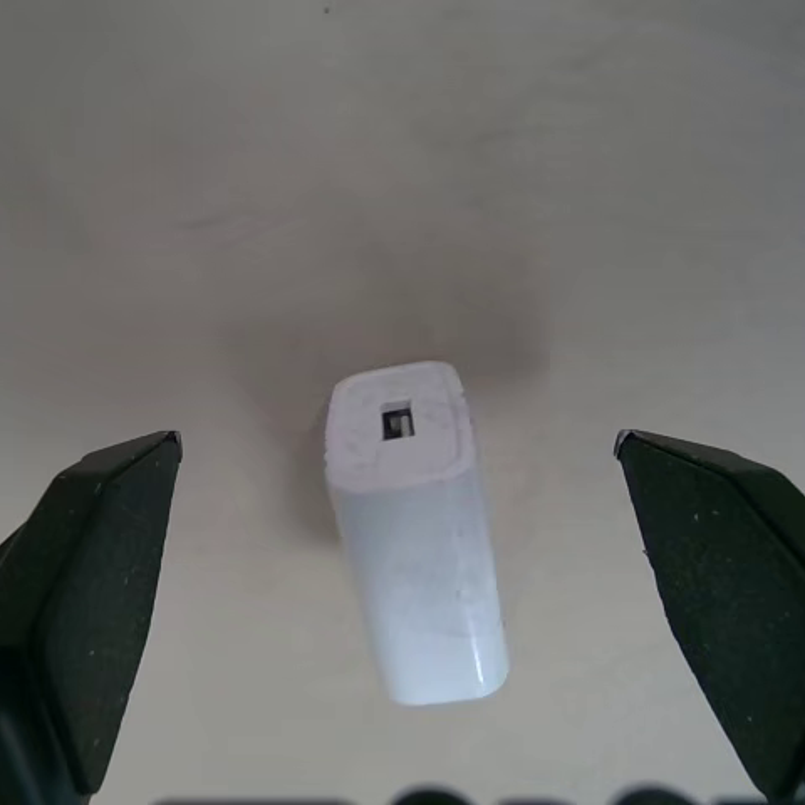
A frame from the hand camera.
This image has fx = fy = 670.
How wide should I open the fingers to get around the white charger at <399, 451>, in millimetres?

21 millimetres

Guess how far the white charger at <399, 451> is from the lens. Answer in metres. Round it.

0.09 metres

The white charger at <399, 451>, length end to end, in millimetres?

54 millimetres

